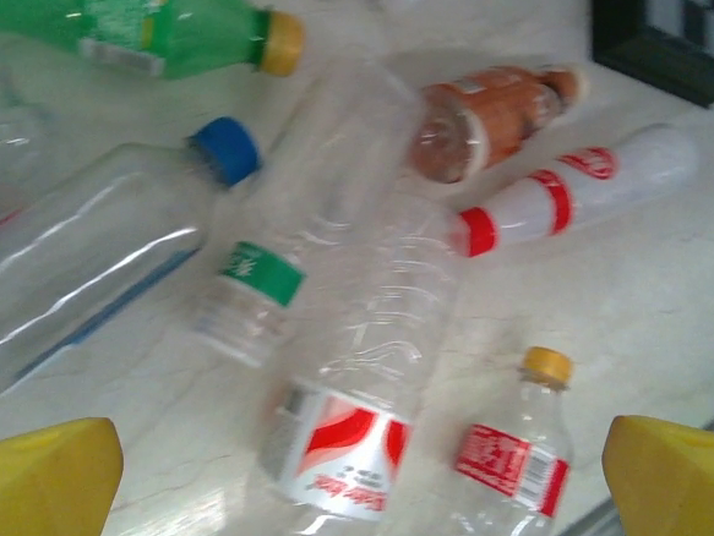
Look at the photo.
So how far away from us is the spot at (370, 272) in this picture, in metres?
Depth: 0.243 m.
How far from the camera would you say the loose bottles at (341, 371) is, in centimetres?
It's 22.2 cm away.
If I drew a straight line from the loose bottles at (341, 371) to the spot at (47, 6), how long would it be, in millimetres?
Close to 191 mm.
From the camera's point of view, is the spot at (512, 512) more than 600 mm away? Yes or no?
no
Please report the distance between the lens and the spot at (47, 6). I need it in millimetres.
184 mm from the camera.
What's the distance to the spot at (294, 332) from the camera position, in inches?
I'd estimate 10.6 in.
